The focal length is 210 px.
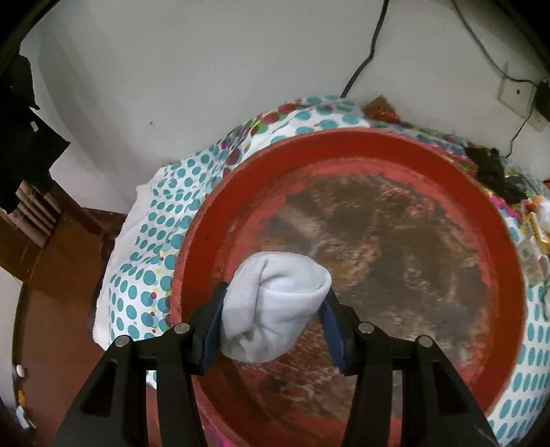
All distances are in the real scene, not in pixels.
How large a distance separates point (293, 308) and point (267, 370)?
79 millimetres

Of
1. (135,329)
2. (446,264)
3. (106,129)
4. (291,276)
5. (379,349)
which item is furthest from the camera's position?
(106,129)

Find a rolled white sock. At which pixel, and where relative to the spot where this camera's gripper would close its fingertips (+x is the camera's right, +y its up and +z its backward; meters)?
(275, 306), offset (0.001, 0.003, 0.040)

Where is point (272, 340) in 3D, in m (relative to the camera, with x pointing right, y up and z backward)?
(-0.001, -0.051, -0.092)

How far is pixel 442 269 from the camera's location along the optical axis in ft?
0.489

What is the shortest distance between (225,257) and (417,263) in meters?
0.174

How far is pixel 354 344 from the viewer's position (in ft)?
0.225

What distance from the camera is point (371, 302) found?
0.486 ft

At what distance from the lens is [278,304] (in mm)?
90

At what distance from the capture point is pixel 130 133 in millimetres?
449

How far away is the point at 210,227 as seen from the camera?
17.5 centimetres

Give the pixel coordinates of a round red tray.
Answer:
[508,240]

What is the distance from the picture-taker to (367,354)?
0.195 feet

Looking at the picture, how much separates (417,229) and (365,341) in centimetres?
15.7

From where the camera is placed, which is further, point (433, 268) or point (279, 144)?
point (279, 144)

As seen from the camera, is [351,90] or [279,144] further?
[351,90]

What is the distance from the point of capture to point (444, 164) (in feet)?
0.571

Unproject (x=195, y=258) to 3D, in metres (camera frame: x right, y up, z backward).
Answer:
(-0.061, -0.019, -0.157)

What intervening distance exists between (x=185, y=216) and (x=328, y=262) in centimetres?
25.6
